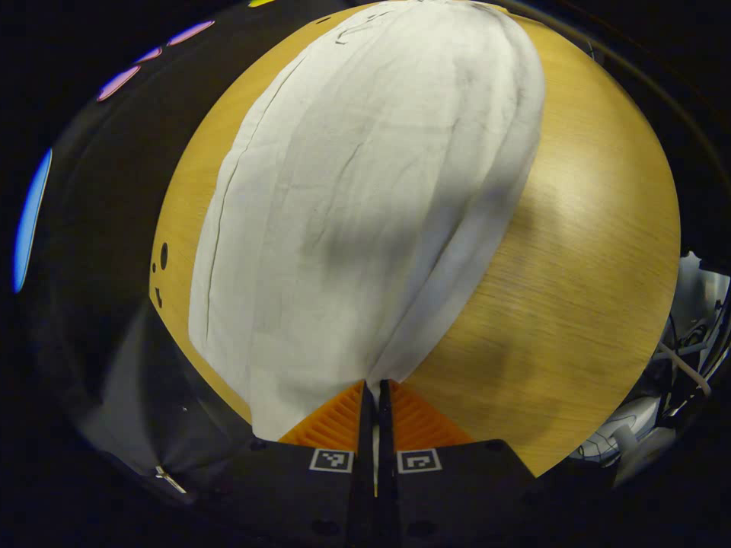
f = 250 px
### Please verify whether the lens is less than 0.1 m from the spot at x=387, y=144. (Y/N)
N.

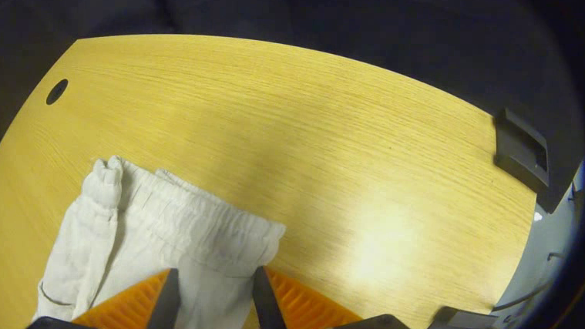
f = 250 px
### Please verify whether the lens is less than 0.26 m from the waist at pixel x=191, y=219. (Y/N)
Y.

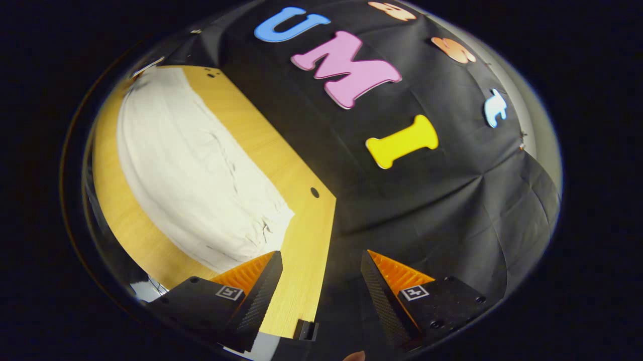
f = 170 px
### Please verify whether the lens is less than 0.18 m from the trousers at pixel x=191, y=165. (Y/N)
N.

